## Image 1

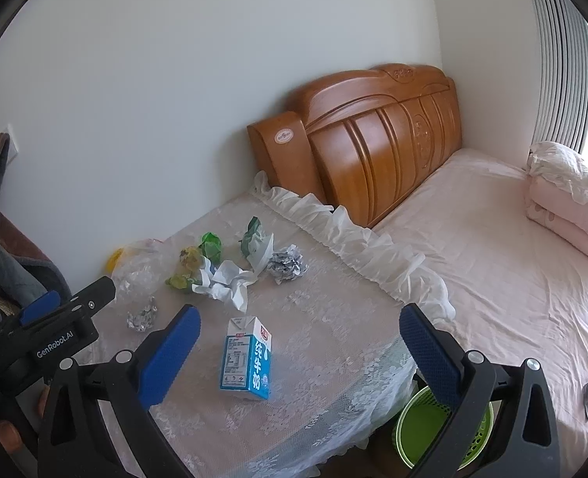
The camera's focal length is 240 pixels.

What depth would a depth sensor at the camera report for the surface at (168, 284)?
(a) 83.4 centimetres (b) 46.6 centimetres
(b) 46.6 centimetres

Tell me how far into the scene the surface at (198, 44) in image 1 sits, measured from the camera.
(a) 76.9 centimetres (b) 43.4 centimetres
(b) 43.4 centimetres

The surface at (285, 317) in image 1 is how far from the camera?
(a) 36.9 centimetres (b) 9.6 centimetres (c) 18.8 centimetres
(a) 36.9 centimetres

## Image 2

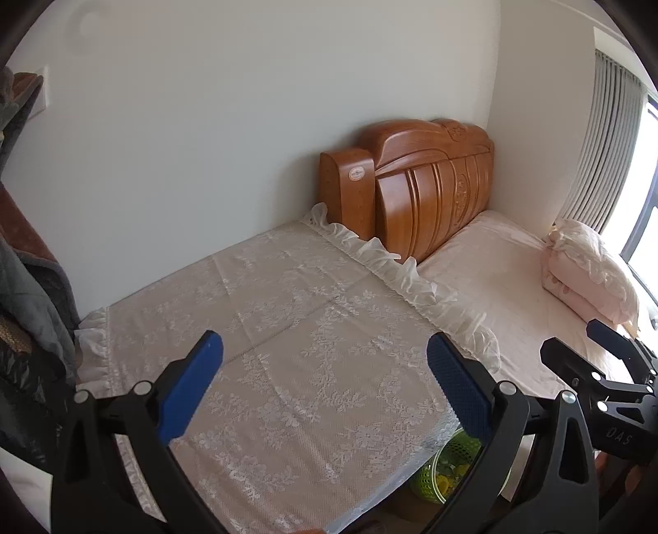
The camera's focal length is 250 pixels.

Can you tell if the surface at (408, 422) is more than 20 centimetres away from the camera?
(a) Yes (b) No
(a) Yes

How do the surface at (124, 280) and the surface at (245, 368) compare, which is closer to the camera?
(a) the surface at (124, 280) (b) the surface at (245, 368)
(b) the surface at (245, 368)

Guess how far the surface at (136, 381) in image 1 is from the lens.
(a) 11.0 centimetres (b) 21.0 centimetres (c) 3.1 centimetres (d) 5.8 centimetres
(d) 5.8 centimetres

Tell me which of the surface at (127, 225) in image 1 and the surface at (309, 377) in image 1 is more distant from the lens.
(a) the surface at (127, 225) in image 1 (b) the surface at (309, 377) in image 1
(a) the surface at (127, 225) in image 1

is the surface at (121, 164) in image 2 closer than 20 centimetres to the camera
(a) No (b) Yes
(a) No

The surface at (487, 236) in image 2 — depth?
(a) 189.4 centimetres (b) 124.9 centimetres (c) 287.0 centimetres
(b) 124.9 centimetres

